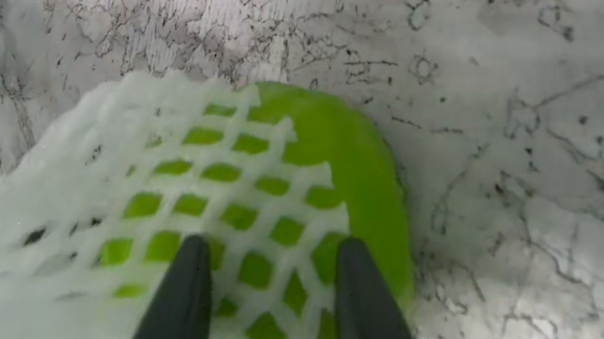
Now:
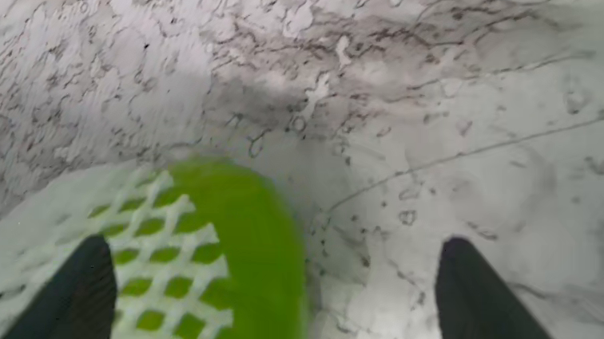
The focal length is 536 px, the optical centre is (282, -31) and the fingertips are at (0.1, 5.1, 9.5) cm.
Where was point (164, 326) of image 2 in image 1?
[273, 286]
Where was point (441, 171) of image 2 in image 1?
out of view
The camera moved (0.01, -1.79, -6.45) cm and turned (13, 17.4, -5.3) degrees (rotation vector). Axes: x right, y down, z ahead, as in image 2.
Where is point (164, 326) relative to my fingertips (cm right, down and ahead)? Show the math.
Match in image 1: (273, 286)
Lens distortion: small
With the camera's turn undone = (273, 286) rotated by (-13, -17.4, 5.3) degrees = (39, 501)
Shift in y = 501 − 326 = 175 px
Pixels from centre = 501 − (-31) = 532 px
Depth = (focal length × move down − pixels from centre × move ahead) ÷ shift = (536 × (-1.79) − 532 × (-6.45)) ÷ 175 = (-959.44 − (-3431.4)) ÷ 175 = 2471.96 ÷ 175 = 14.1 cm
Right of the camera ≈ -3.1 cm
Down from the camera ≈ 8.8 cm
Offset = (right, down, depth) − fingertips = (-3.1, 8.8, 14.1) − (0.1, 5.1, 9.5) = (-3.2, 3.7, 4.6) cm
If I closed now, would that point be between the fingertips? no
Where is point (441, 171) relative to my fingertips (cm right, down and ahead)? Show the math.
Match in image 1: out of view, so can't triangulate
Depth ≈ 17.6 cm
Right of the camera ≈ 5.2 cm
Down from the camera ≈ 6.2 cm
Offset = (right, down, depth) − fingertips = (5.2, 6.2, 17.6) − (0.1, 5.1, 9.5) = (5.1, 1.1, 8.1) cm
If I closed now, would that point be between the fingertips? no
